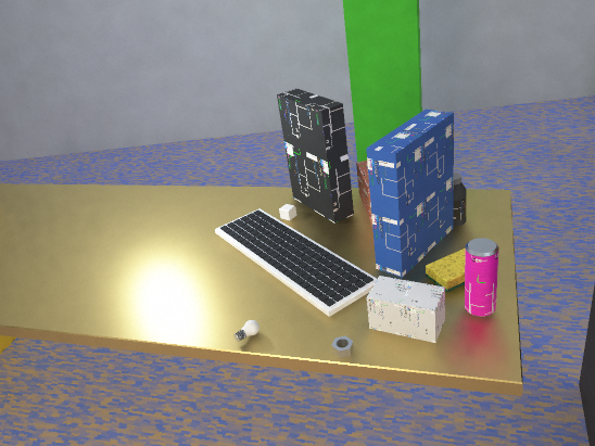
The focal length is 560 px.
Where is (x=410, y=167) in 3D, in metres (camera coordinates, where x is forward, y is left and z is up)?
(1.008, -0.206, 0.100)

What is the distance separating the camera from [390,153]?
3.160 feet

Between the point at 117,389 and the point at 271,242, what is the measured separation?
0.934 m

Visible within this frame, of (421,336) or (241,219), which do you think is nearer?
(421,336)

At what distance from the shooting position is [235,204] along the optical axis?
1.456 metres

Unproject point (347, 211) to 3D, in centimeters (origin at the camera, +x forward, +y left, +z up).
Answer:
(131.1, -11.9, 2.8)

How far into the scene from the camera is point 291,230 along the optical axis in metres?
1.270

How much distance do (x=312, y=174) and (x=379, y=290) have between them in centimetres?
43.3

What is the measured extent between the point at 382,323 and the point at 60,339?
633mm

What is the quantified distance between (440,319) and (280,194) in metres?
0.649

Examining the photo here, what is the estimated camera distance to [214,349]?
99.0 centimetres

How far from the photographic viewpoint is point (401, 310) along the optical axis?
92.4 centimetres

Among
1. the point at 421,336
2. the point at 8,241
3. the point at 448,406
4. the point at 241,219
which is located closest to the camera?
the point at 421,336

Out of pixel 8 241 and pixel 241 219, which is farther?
pixel 8 241

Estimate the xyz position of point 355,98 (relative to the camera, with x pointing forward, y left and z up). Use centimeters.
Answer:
(240.5, -25.2, 54.1)

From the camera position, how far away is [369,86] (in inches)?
92.88

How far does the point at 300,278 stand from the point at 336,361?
22.8cm

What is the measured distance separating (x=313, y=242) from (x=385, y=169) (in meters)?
0.297

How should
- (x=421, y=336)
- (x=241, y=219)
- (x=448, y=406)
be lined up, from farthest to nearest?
(x=448, y=406) > (x=241, y=219) > (x=421, y=336)

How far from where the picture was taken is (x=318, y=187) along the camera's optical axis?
1.302 meters

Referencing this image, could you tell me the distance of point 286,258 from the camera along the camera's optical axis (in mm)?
1174

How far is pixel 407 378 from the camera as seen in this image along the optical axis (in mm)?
892
